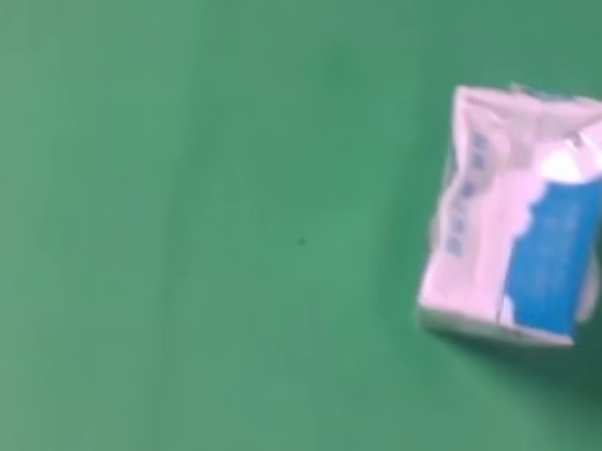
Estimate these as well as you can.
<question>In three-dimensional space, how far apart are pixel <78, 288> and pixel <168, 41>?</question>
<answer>93 millimeters</answer>
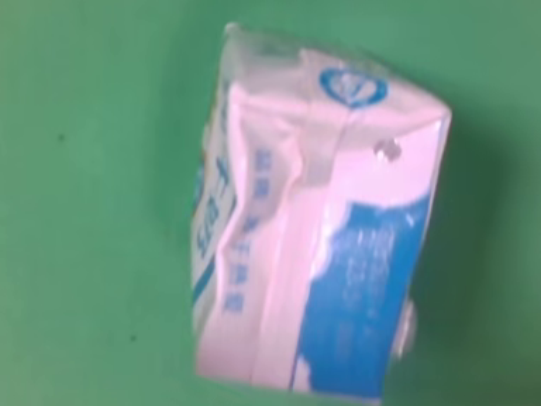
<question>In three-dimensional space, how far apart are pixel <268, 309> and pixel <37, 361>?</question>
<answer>139 millimeters</answer>
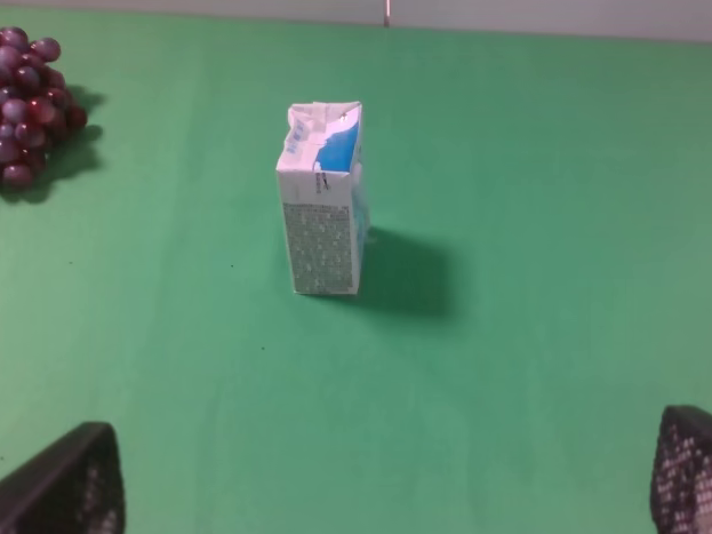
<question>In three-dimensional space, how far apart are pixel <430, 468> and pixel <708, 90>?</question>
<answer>422 millimeters</answer>
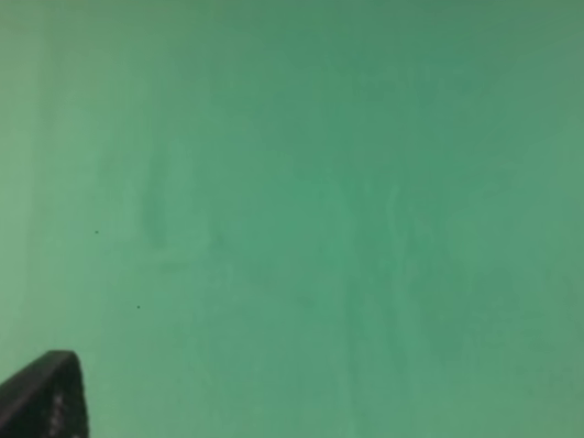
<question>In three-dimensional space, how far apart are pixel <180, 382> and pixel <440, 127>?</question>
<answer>266 millimeters</answer>
